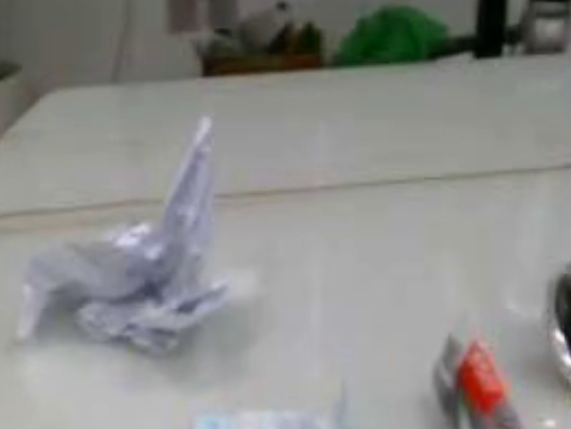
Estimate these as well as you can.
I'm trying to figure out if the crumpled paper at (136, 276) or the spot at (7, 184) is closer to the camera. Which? The crumpled paper at (136, 276)
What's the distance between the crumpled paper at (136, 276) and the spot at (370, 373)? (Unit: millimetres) Around 151mm
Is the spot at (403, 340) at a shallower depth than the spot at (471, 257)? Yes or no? Yes
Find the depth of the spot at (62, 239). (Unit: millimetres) Around 565mm
